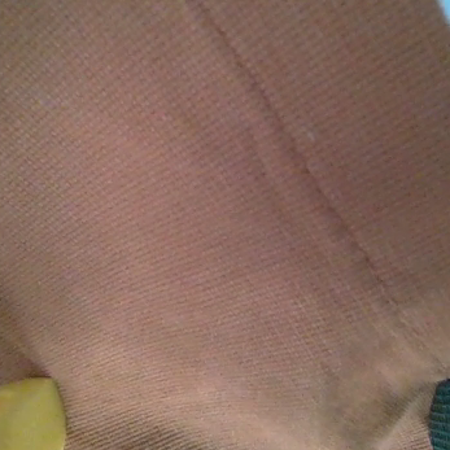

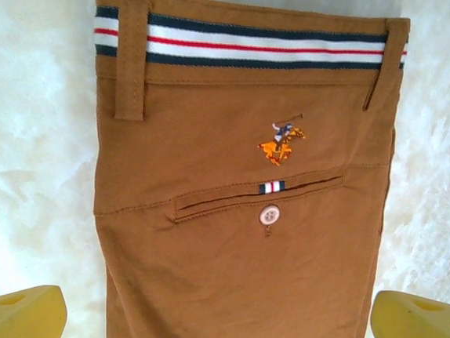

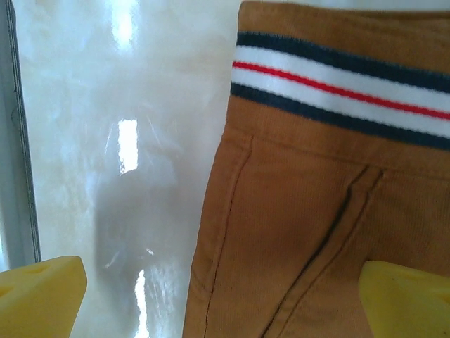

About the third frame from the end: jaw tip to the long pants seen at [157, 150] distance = 2.0 inches
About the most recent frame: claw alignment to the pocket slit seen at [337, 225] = Right by 1.6 inches; up by 0.5 inches
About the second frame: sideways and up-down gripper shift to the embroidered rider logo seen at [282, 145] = Right by 1.6 inches; up by 0.5 inches
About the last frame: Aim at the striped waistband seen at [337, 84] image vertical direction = Up
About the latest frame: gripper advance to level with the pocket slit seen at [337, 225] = 0.4 inches
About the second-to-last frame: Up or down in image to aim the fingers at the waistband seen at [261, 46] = Up
